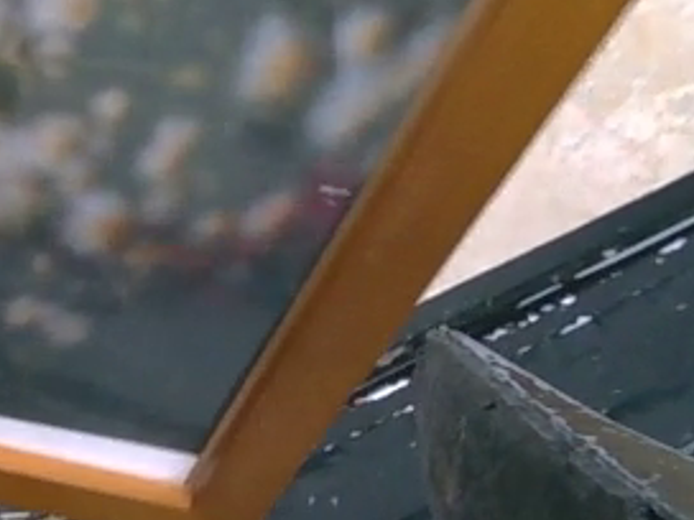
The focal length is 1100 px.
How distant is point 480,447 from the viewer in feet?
0.424

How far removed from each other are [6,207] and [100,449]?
89mm

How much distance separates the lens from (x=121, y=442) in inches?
11.32

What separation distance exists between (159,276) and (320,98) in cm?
6.1

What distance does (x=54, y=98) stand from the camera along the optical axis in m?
0.205

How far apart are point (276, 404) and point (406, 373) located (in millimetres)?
94

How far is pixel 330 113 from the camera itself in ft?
0.692

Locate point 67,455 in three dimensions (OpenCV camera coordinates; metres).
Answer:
(-0.075, 0.052, 0.290)

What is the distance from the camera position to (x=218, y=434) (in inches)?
11.28

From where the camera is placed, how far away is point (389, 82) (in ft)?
0.679

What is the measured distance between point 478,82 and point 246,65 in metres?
0.042

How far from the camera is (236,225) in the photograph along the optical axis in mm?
232

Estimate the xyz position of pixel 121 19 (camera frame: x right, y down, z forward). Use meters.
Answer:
(-0.041, -0.044, 0.193)

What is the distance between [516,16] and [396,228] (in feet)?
0.176

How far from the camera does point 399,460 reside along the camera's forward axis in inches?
14.01

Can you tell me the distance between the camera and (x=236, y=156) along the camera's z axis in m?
0.218

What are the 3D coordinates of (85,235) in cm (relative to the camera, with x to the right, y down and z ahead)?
(-5.7, -0.5, 23.2)
